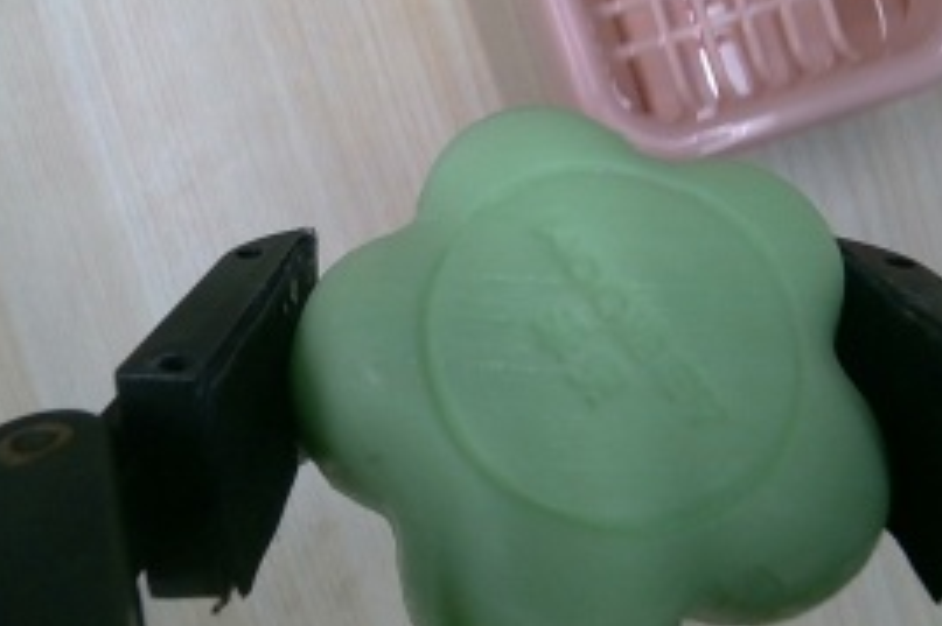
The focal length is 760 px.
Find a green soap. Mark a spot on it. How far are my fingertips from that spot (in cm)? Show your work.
Where the fingertips would meet: pixel (545, 267), depth ≈ 11.2 cm
Green soap: pixel (583, 407), depth ≈ 6.5 cm
Forward = object depth - fingertip depth = 6.5 - 11.2 = -4.7 cm
Right of the fingertips ≈ 0.0 cm
Down from the fingertips ≈ 0.9 cm
Straight-line distance = √(forward² + right² + down²) = √((-4.7)² + 0.0² + 0.9²) = 4.8 cm
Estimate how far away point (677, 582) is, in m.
0.062
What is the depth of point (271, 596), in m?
0.184
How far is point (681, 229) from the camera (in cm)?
7.3
